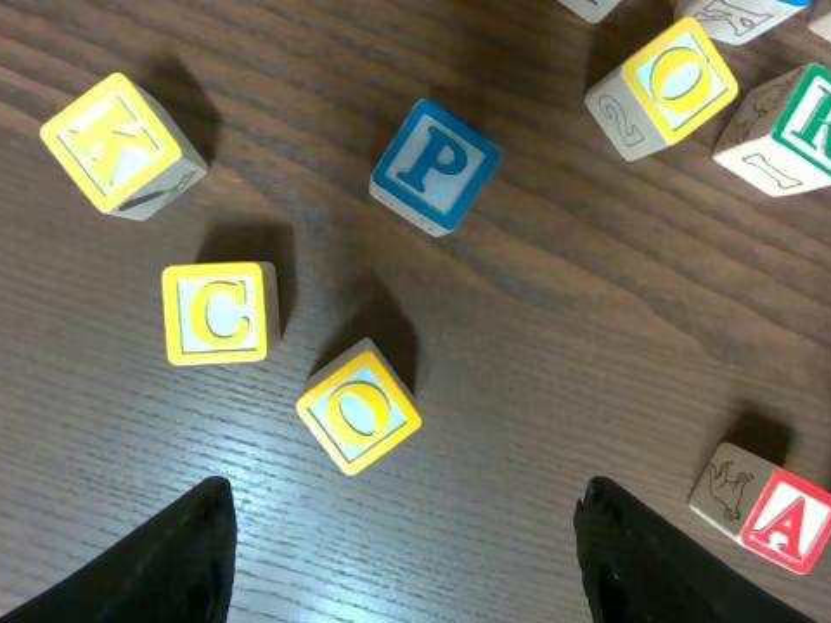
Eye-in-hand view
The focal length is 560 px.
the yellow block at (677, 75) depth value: 173 millimetres.
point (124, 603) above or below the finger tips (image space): Below.
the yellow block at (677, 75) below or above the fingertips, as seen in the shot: Above.
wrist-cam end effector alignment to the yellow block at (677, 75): Right 86 millimetres and up 62 millimetres.
